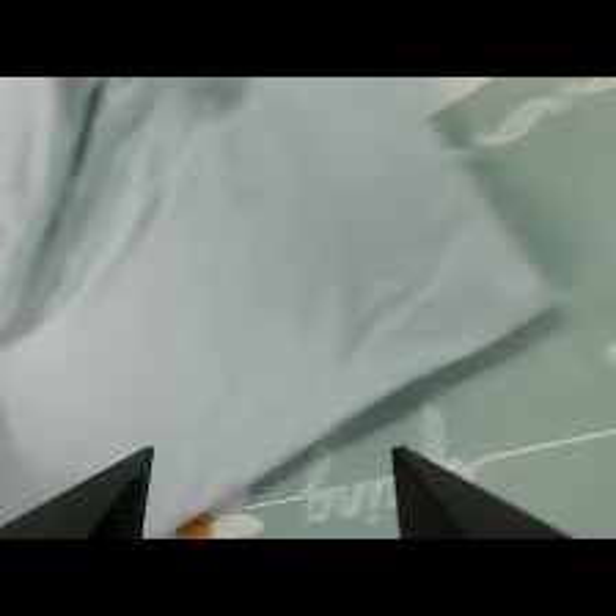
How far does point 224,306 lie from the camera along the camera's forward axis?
1.118 ft

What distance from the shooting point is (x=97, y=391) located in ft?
1.391

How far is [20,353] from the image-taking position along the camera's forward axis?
47.3cm

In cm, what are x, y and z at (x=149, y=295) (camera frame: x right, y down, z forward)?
(-7.0, -2.8, 37.6)

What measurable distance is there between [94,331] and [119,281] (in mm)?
44

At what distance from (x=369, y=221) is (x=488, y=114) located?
64mm

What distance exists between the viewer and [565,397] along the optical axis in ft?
0.798

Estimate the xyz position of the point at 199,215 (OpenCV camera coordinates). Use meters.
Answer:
(-0.037, -0.068, 0.340)

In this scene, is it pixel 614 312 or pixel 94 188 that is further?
pixel 94 188

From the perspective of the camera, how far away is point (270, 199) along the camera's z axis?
31.0 cm

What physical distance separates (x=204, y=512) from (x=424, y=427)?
0.517 ft

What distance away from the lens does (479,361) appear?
0.261 m

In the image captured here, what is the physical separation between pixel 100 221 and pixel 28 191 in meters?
0.074

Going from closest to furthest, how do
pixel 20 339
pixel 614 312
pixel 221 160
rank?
pixel 614 312 → pixel 221 160 → pixel 20 339

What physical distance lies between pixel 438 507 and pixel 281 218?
0.604 ft

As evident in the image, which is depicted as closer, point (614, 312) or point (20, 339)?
point (614, 312)

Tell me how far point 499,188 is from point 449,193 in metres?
0.020

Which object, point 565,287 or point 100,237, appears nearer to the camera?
point 565,287

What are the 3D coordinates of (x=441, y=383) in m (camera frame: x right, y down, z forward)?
(0.075, 0.018, 0.273)

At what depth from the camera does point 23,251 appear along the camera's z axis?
1.451 feet

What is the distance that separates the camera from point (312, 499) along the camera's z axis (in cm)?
32.6

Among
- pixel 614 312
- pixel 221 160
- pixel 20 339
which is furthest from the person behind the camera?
pixel 20 339

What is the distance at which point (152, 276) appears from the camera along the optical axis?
1.219ft
